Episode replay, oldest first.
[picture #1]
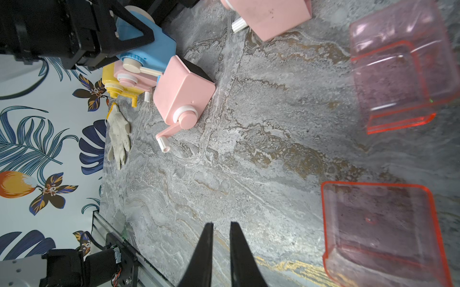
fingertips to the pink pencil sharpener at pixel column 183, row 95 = 16.9 cm
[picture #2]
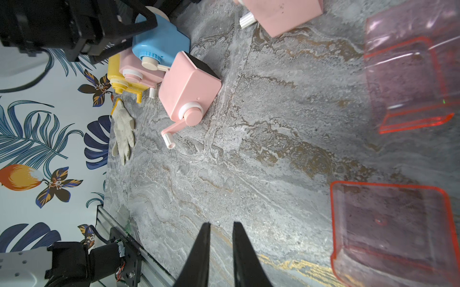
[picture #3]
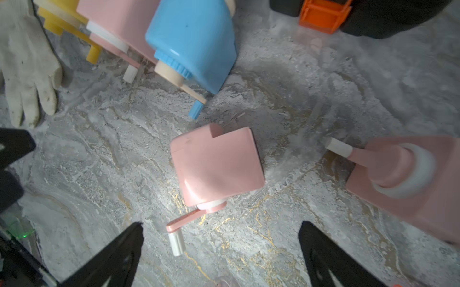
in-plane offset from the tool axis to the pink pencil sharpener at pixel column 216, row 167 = 0.7 cm to the left / 0.5 cm up
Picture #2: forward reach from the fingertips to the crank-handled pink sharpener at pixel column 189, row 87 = 15.2 cm
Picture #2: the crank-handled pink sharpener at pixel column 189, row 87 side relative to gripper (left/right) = Left
